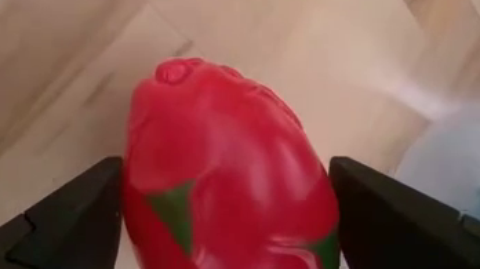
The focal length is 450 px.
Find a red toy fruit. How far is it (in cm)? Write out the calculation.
Pixel: (231, 203)
Endpoints: (123, 201), (335, 201)
Apparent size = 335 - 123 = 212 px
Actual size ≈ 4.4 cm
Distance = focal length · actual size / apparent size = 450 · 4.4 / 212 = 9.3 cm
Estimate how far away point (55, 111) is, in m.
0.108
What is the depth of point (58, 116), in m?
0.109
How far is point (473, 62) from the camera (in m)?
0.176
